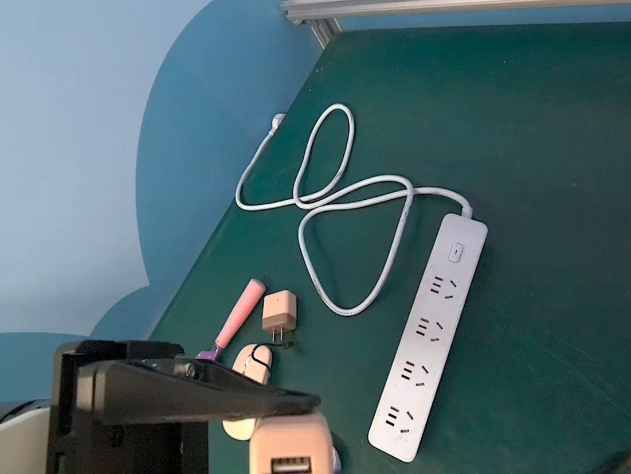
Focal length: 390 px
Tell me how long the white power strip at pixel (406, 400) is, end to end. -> 0.232 metres
